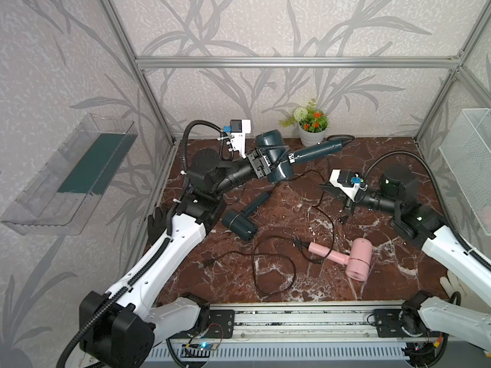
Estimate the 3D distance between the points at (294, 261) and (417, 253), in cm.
41.8
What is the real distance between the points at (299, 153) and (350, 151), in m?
0.618
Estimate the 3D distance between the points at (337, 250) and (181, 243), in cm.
57.6
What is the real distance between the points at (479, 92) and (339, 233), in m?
0.662
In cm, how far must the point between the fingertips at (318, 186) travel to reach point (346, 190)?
11.0
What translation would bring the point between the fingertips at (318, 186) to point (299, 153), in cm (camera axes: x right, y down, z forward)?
-5.2, -8.4, -5.3
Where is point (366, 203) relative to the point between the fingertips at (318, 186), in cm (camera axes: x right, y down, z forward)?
10.2, 3.2, -7.5
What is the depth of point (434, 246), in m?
0.496
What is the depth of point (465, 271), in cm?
46.4
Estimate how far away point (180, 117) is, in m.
1.173
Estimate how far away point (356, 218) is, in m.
0.970
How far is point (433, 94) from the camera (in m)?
1.095
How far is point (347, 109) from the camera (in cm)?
116.5
